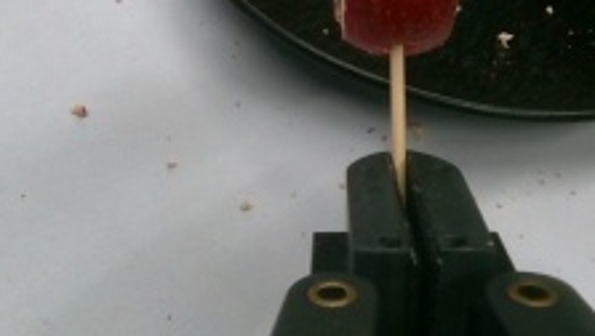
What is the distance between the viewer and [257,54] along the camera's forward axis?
0.612 feet

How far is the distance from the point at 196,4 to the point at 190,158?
6.4cm

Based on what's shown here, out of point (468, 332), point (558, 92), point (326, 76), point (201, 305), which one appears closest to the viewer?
point (468, 332)

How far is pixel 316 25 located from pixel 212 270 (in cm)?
7.5

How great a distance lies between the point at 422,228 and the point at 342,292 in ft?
0.055

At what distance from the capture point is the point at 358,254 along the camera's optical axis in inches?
2.90

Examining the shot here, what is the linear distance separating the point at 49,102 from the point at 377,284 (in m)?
0.130

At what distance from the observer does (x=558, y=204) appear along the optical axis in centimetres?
16.1

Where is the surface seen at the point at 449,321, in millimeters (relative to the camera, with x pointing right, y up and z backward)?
(19, -19, -72)

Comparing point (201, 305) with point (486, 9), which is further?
point (486, 9)

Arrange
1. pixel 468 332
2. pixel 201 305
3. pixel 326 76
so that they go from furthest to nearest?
pixel 326 76, pixel 201 305, pixel 468 332

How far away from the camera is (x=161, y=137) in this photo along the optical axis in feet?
0.544

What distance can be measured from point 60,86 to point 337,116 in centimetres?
8.1

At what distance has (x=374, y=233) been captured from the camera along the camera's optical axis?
3.03 inches

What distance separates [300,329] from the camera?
0.205 ft

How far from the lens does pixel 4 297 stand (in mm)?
138

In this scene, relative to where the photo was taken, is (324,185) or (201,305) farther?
(324,185)

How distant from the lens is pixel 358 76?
0.153 metres

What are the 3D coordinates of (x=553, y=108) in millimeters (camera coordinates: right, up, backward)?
(69, 16, -151)

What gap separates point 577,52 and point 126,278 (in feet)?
0.491

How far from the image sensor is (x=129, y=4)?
0.641 feet

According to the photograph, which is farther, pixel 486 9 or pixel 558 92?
pixel 486 9

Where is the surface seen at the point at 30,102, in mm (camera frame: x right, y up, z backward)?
(-75, 19, -170)
